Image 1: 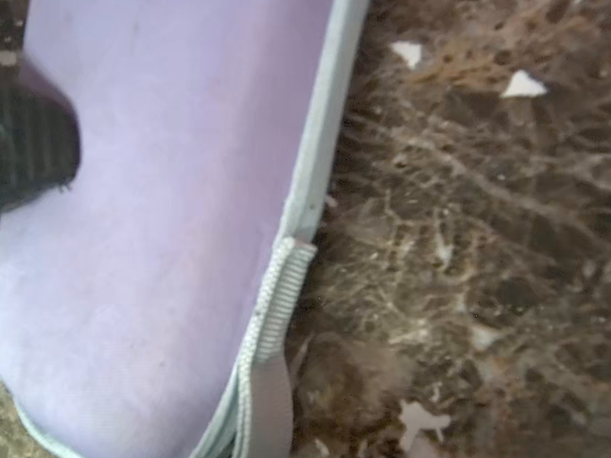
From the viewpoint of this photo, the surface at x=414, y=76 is 0.107 m away.
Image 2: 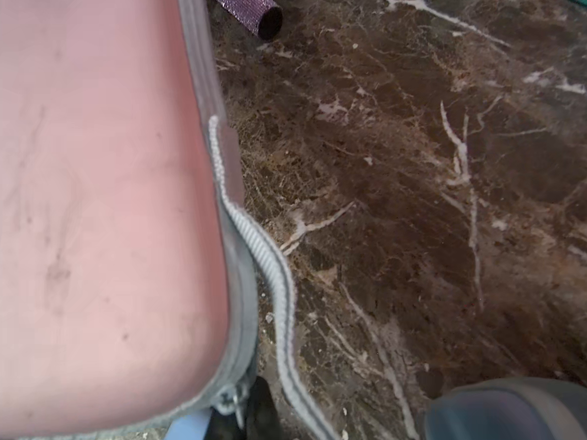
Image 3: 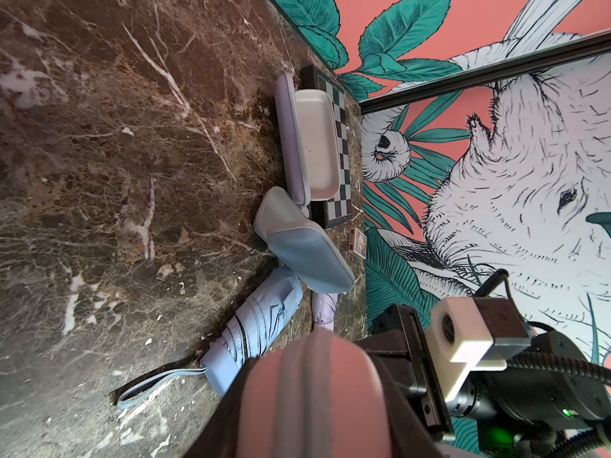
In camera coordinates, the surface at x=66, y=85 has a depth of 0.189 m.
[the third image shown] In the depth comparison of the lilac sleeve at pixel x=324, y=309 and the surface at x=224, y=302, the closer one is the surface at x=224, y=302.
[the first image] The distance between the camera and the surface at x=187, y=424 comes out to 0.072 m.
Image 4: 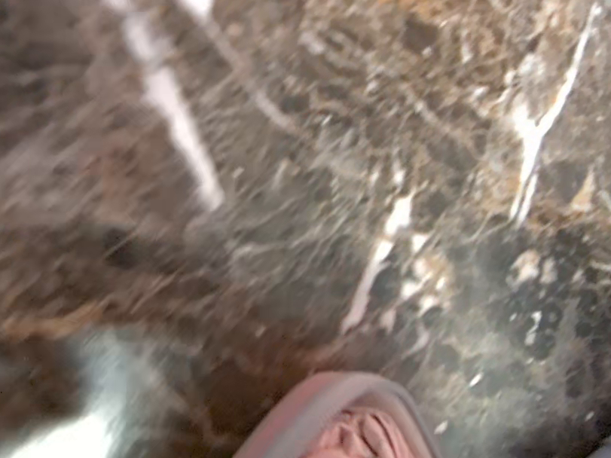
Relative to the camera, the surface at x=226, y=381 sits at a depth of 0.125 m.
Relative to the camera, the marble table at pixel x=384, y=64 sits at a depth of 0.133 m.
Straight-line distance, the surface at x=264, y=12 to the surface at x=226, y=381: 0.082 m.
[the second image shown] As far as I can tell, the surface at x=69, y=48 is 0.080 m from the camera.
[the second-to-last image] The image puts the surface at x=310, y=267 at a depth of 0.360 m.
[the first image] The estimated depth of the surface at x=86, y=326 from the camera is 0.077 m.
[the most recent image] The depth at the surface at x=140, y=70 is 0.097 m.
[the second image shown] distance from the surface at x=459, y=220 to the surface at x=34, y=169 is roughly 0.273 m
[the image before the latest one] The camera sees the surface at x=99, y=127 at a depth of 0.207 m.
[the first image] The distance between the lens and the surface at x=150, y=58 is 0.082 m.
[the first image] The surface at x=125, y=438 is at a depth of 0.071 m.
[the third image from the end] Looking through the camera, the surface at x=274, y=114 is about 0.328 m away.
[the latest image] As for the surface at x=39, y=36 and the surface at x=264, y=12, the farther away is the surface at x=264, y=12.
